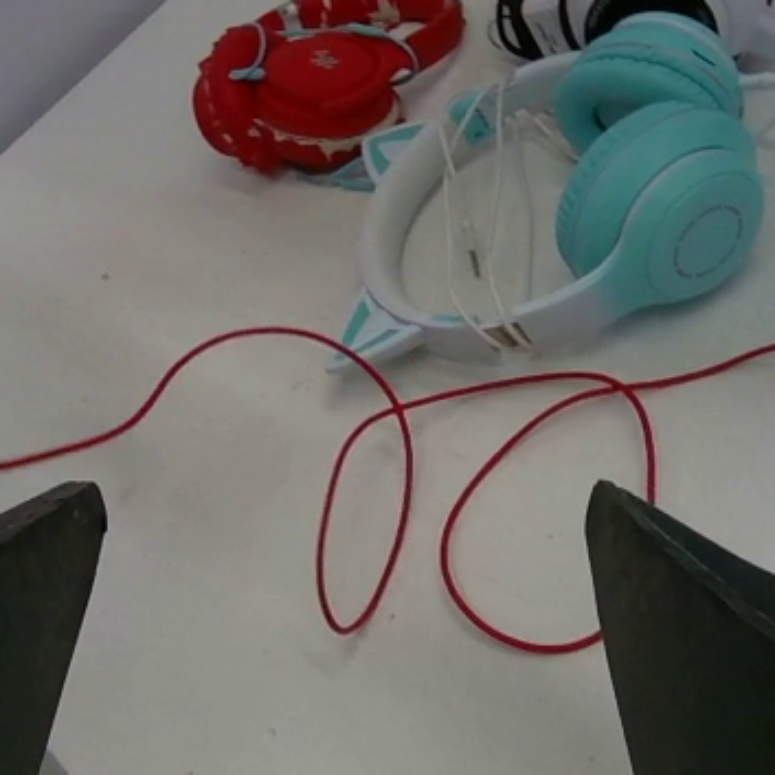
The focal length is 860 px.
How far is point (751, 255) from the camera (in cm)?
38.9
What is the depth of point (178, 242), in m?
0.56
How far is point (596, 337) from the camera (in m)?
0.40
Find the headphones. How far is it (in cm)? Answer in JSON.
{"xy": [293, 91], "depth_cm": 50.3}
